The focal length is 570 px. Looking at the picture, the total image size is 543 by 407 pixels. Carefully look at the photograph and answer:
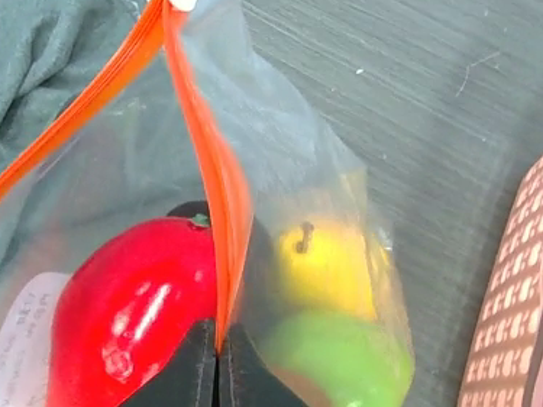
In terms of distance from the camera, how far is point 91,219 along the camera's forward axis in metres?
0.43

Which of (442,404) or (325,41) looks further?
(325,41)

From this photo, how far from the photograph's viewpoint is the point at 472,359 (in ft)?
1.27

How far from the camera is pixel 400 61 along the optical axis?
490mm

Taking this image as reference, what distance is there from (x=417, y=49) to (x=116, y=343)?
1.304ft

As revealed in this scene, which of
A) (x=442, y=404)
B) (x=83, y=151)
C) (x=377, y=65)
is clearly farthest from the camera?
(x=377, y=65)

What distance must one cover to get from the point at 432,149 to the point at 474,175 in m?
0.04

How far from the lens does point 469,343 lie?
0.42 meters

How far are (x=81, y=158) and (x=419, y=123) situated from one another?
0.27 m

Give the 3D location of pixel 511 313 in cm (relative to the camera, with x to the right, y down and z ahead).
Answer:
(14.1, 6.5, 34.1)

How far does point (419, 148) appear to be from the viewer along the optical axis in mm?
466

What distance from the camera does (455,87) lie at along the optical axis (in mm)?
485

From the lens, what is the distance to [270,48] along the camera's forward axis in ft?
1.60

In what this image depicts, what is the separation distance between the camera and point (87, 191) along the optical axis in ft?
1.40

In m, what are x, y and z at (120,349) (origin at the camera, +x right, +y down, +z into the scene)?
(-0.049, 0.047, 0.178)

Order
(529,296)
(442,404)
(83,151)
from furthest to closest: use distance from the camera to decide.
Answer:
(83,151)
(442,404)
(529,296)

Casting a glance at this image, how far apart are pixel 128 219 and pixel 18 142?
107 millimetres

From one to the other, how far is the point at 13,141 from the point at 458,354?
1.227 ft

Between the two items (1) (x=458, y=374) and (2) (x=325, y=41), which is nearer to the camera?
(1) (x=458, y=374)

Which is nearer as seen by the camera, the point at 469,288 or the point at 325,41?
the point at 469,288

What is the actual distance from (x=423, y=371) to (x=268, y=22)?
307 millimetres

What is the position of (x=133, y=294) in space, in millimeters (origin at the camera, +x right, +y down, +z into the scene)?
(-46, 31, 186)

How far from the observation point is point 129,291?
18.7cm
